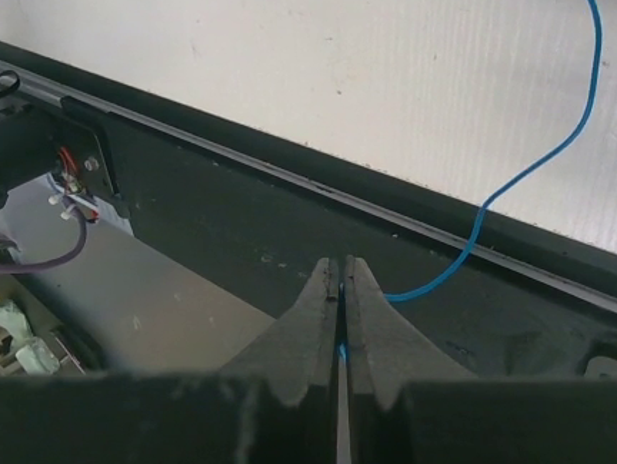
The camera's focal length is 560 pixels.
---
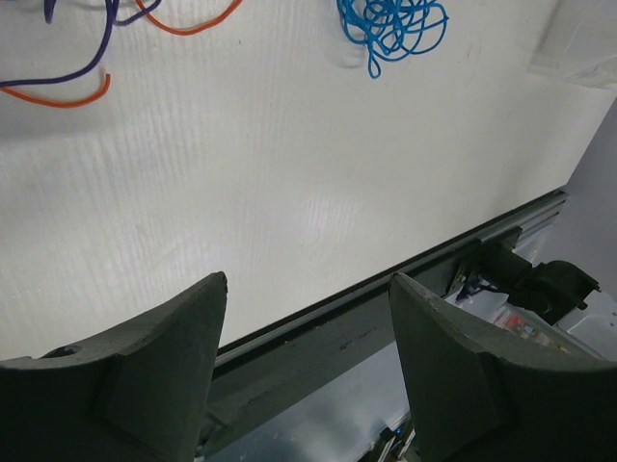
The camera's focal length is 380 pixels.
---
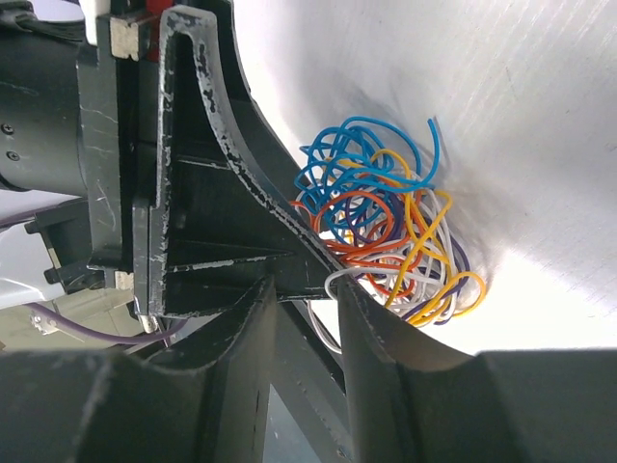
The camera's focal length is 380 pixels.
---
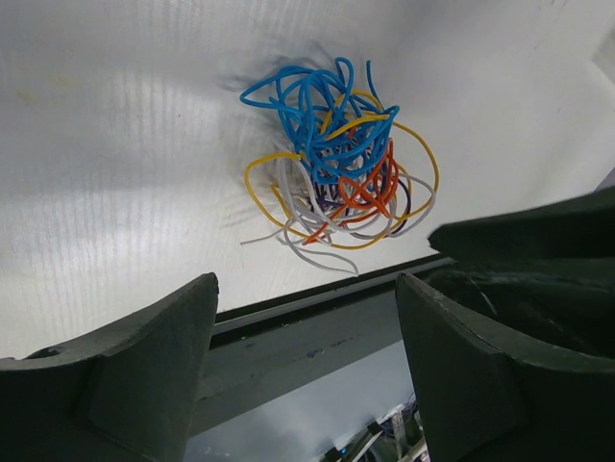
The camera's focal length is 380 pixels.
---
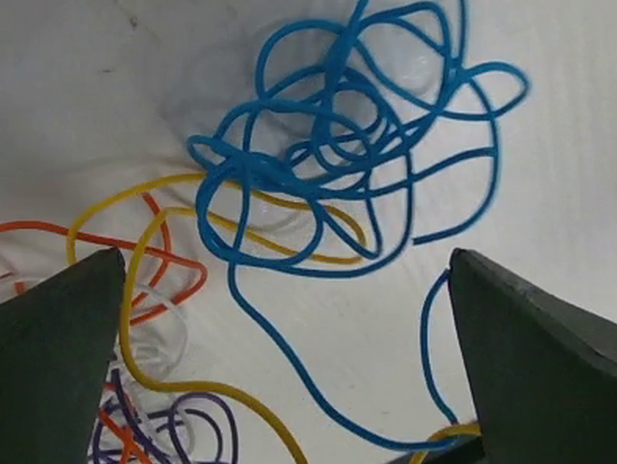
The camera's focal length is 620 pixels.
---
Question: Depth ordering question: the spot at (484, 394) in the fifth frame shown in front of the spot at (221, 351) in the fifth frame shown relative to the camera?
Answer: Yes

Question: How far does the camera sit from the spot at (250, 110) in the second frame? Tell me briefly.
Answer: About 21.7 cm.

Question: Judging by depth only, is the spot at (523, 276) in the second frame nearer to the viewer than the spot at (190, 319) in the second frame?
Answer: No

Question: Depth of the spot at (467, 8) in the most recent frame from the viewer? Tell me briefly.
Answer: Maybe 14.3 cm.

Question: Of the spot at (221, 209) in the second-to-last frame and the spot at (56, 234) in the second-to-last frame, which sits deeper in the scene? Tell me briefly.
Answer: Probably the spot at (221, 209) in the second-to-last frame.

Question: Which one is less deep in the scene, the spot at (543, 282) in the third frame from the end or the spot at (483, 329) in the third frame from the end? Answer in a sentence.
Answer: The spot at (543, 282) in the third frame from the end is closest.

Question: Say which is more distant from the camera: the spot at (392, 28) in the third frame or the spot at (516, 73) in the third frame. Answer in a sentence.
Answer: The spot at (392, 28) in the third frame sits farther back.

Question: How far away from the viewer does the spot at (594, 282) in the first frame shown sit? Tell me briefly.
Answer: Estimated at 25.2 cm.

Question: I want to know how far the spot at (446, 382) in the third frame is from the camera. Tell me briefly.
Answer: Approximately 4.7 cm.

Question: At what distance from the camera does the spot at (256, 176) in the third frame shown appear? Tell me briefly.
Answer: Depth: 12.3 cm.

